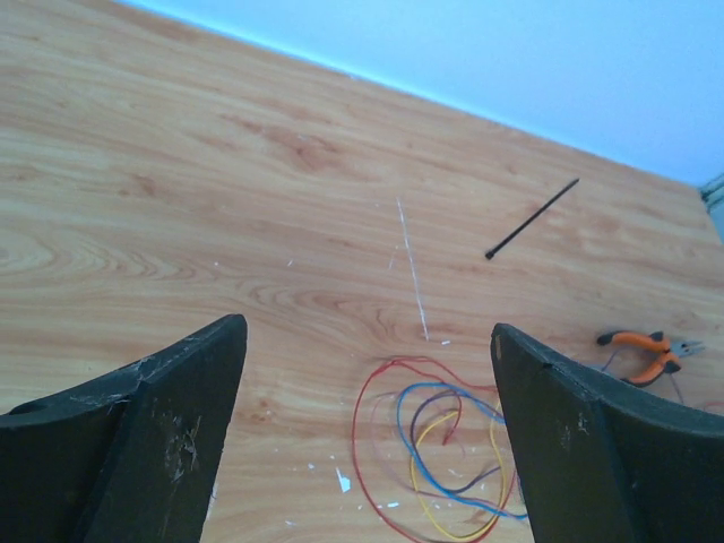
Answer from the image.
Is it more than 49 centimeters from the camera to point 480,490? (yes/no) No
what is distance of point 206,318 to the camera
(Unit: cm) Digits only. 35.5
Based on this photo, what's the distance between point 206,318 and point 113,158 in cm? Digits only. 17.6
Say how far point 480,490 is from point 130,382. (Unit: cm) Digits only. 34.8
